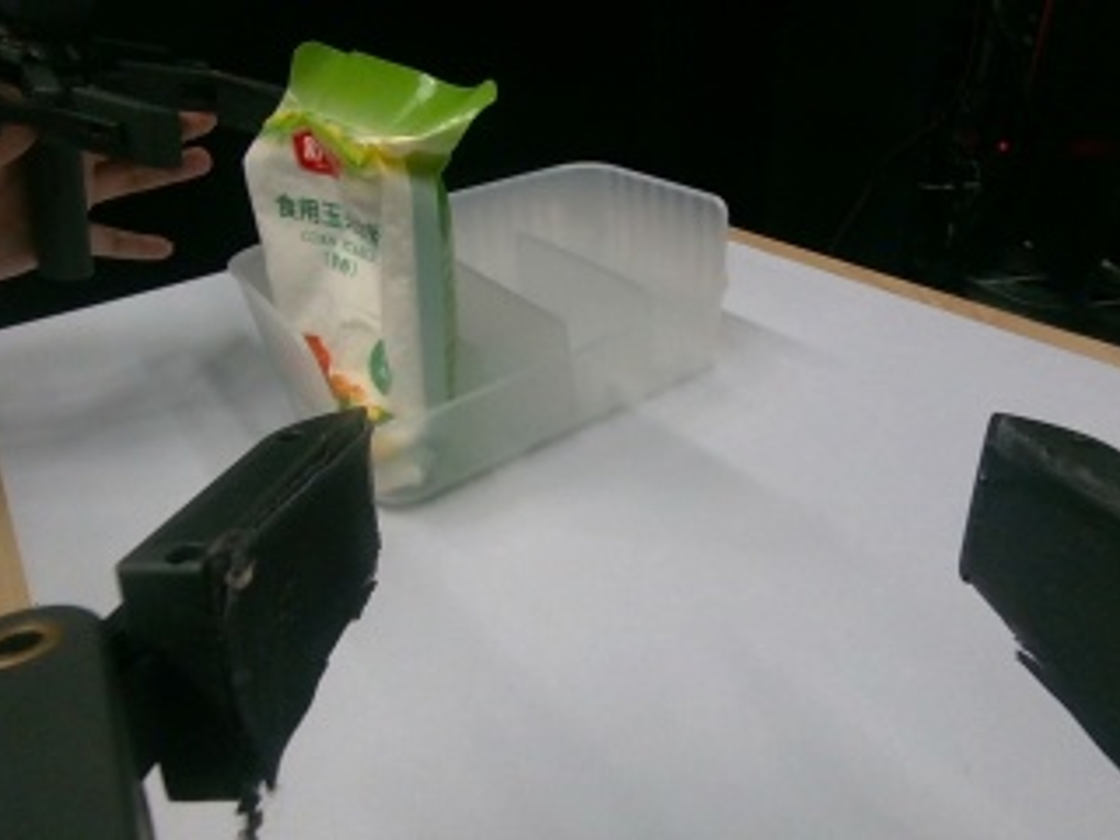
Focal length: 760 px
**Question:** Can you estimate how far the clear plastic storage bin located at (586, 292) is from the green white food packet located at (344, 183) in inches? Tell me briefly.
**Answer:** roughly 6.1 inches

